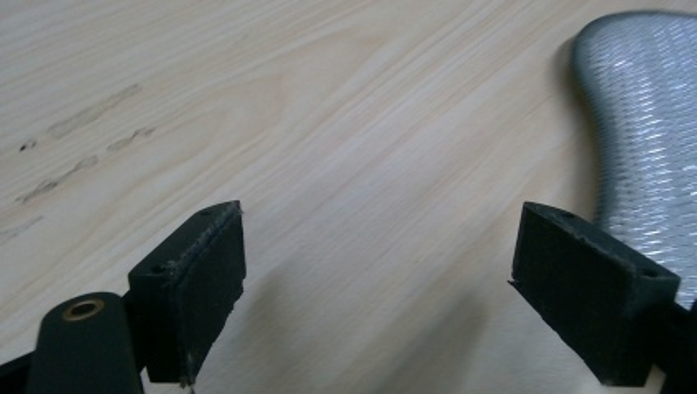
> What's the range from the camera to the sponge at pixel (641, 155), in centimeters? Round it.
13
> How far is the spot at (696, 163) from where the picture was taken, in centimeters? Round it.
12
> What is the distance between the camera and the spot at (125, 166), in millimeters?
137
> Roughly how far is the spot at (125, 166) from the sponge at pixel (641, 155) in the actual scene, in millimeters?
192
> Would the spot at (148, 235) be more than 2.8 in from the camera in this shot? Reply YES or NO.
YES
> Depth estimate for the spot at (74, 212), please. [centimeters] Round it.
13
